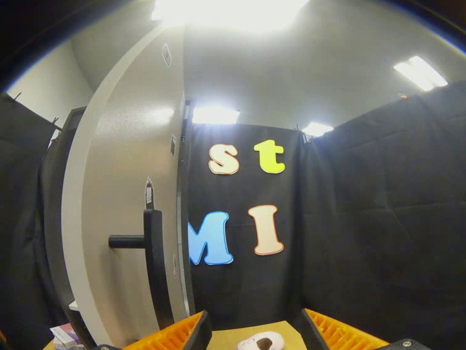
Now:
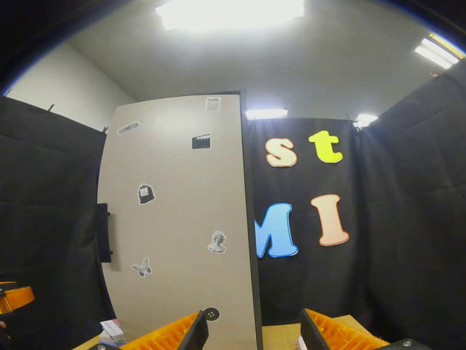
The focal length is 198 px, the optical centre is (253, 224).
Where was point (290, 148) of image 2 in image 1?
[234, 155]
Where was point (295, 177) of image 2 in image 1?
[235, 186]
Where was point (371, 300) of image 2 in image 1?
[306, 306]
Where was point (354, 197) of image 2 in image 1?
[291, 208]
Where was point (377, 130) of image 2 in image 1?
[323, 144]
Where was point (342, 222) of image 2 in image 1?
[278, 233]
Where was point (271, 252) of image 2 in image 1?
[207, 259]
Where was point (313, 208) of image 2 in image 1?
[250, 217]
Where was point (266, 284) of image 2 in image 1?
[201, 290]
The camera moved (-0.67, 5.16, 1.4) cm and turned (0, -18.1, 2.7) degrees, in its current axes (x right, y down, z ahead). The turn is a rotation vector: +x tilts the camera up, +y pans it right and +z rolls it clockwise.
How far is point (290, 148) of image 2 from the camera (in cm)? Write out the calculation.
Same point in image 1: (234, 155)
Lens distortion: too large to triangulate
Estimated depth ≈ 108.5 cm
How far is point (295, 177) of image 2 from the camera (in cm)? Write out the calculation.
Same point in image 1: (235, 186)
Lens distortion: too large to triangulate
Estimated depth ≈ 104.5 cm
